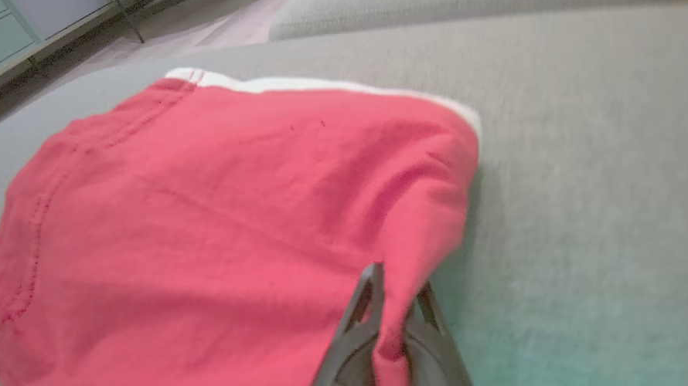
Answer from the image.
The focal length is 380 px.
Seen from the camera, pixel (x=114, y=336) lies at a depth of 4 in.
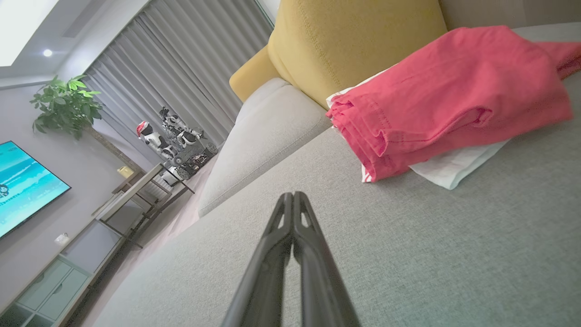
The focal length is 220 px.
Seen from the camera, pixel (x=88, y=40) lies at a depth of 117 in.
